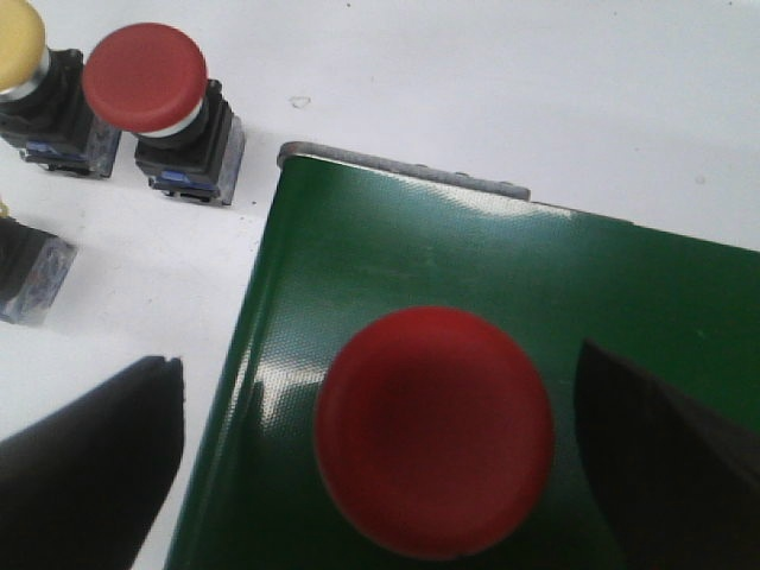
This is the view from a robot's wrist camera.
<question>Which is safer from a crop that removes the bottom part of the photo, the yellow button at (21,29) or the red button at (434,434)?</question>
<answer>the yellow button</answer>
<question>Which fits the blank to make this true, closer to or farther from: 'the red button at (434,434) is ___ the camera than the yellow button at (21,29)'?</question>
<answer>closer to</answer>
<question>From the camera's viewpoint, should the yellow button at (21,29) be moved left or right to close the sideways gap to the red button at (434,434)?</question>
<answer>right</answer>
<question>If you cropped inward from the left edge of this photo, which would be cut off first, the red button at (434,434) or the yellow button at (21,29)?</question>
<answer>the yellow button</answer>
